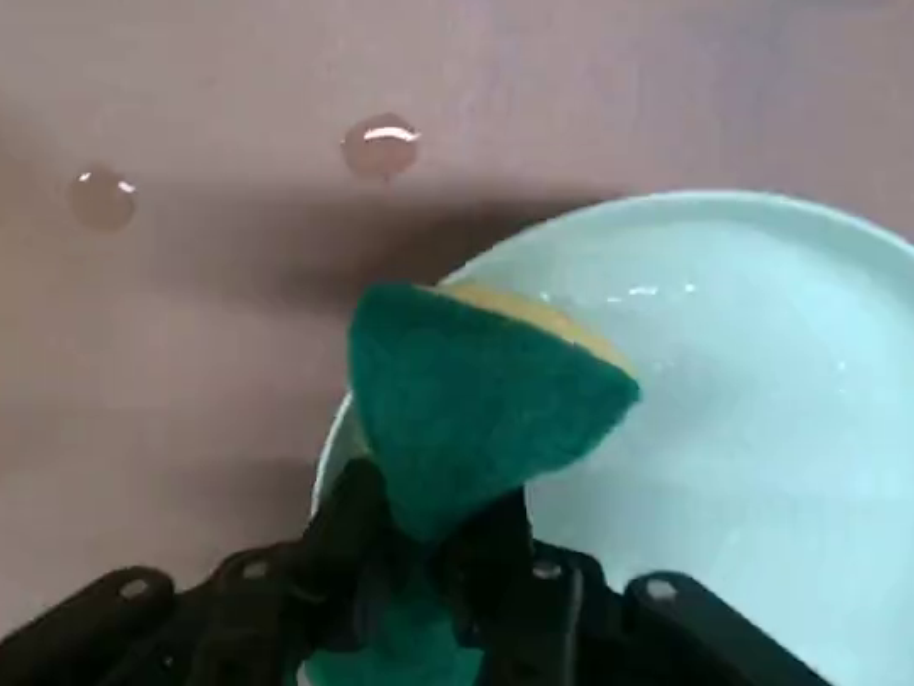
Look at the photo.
Prompt: To pick up the droplet located at column 102, row 197, how wide is it across? Tell me briefly.
Response: About 1.7 centimeters.

Prompt: closest to cam between the pale mint plate located at column 809, row 458 and the sponge located at column 483, row 390? Answer in a sentence.
Response: The sponge is nearer.

